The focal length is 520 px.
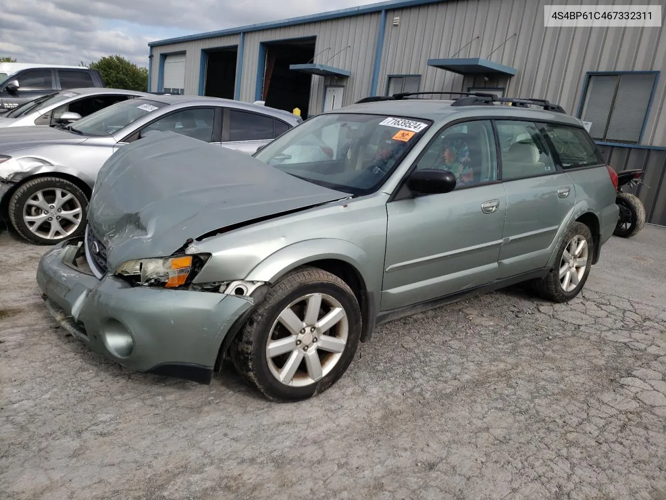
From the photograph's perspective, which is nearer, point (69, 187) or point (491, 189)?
point (491, 189)

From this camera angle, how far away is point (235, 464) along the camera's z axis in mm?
2268

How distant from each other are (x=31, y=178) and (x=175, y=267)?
3.37 meters

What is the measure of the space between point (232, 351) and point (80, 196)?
134 inches

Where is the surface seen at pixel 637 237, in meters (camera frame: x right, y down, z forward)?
(4.92, -0.21, 8.33)

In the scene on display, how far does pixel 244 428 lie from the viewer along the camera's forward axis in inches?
99.6

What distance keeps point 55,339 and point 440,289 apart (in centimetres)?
246

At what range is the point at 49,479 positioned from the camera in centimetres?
208

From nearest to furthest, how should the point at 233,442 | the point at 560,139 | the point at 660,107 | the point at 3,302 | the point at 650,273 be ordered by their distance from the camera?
the point at 233,442 → the point at 3,302 → the point at 560,139 → the point at 650,273 → the point at 660,107

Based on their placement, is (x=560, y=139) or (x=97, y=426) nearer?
(x=97, y=426)

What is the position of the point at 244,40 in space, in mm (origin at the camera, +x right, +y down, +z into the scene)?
(-3307, -7806, 19234)

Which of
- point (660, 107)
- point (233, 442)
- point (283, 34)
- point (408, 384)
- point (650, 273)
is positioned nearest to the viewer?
point (233, 442)

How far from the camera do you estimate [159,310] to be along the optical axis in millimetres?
2363

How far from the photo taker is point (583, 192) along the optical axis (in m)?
4.37

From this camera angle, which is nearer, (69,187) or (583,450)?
(583,450)

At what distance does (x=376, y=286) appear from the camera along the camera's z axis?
3.04 metres

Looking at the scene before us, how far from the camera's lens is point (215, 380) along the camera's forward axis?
2928 mm

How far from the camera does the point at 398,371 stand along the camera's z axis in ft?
10.6

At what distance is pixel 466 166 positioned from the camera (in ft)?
11.6

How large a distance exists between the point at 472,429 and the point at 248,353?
4.03 ft

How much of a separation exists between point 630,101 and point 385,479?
387 inches

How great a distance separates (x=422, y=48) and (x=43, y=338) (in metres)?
11.9

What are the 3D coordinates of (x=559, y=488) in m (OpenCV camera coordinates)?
(1.00, 1.06, 2.29)
